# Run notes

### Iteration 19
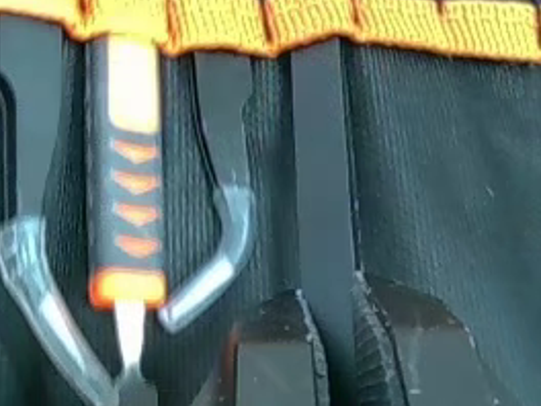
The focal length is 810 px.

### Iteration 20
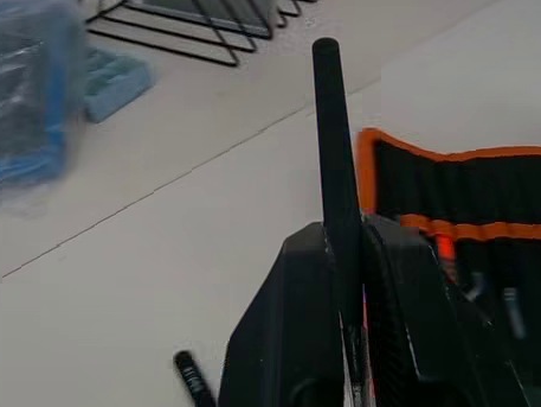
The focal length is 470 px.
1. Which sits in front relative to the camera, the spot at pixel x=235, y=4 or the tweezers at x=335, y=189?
The tweezers at x=335, y=189.
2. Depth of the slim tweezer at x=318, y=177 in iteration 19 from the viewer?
Approx. 111 mm.

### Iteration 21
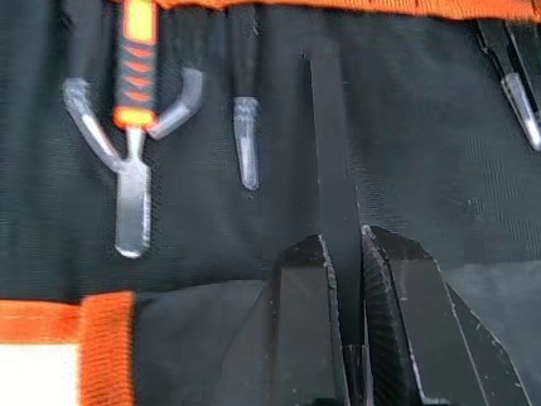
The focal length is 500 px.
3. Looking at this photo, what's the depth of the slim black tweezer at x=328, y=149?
Approx. 114 mm.

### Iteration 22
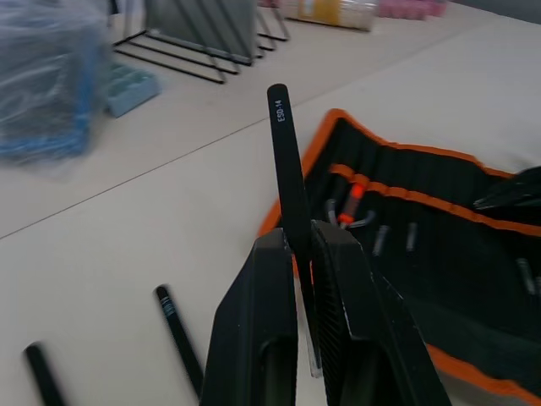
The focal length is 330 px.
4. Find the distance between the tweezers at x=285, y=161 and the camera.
Approx. 109 mm.
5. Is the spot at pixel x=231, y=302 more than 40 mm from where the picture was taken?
Yes.
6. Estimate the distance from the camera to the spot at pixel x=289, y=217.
Approx. 98 mm.
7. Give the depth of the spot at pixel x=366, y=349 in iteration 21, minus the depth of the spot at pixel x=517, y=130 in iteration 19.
-42 mm.
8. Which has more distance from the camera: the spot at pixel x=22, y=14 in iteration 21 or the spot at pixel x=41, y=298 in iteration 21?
The spot at pixel x=22, y=14 in iteration 21.

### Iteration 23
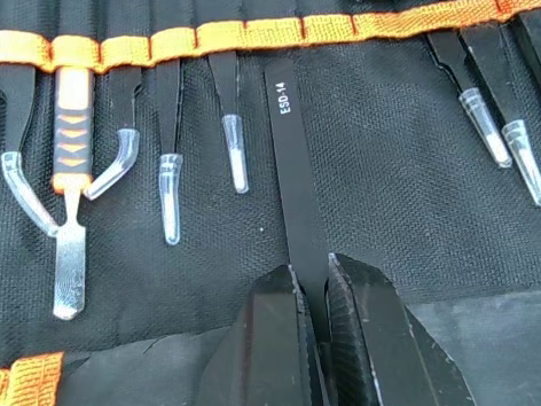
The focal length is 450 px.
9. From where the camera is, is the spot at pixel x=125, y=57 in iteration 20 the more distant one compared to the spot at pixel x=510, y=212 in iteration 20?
Yes.
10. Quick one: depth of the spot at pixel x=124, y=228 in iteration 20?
Approx. 279 mm.
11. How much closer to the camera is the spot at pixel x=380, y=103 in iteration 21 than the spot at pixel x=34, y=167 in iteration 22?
136 mm.
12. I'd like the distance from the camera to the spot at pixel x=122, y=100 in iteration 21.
Approx. 133 mm.
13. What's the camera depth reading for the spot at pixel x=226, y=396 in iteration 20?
Approx. 59 mm.
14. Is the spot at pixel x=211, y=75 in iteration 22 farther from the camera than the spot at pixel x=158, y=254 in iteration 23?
Yes.
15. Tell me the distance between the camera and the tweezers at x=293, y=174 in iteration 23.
Approx. 118 mm.
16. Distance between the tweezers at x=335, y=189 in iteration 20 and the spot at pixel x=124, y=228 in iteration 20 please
Approx. 206 mm.
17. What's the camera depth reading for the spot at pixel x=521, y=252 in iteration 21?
Approx. 144 mm.
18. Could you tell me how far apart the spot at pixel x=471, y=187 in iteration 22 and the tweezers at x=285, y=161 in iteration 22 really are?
Approx. 207 mm.
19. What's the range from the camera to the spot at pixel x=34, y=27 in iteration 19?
Approx. 108 mm.
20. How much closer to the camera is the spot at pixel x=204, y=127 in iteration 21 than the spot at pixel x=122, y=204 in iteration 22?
116 mm.
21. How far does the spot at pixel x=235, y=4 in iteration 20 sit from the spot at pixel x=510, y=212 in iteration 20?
Approx. 299 mm.
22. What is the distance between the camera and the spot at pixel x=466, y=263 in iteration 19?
Approx. 113 mm.
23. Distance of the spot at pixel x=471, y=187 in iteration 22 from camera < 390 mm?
Yes.
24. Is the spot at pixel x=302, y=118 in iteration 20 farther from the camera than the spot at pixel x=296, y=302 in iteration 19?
Yes.
